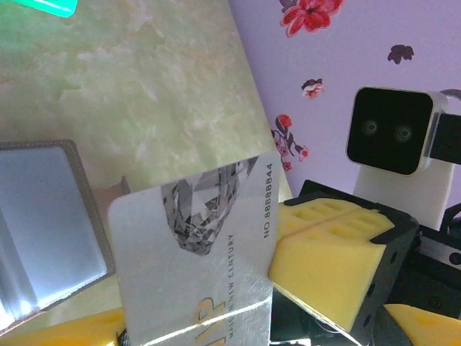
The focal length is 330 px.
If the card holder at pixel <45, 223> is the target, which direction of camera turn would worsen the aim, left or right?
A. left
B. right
B. right
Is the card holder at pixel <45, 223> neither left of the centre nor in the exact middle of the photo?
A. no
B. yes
A. no
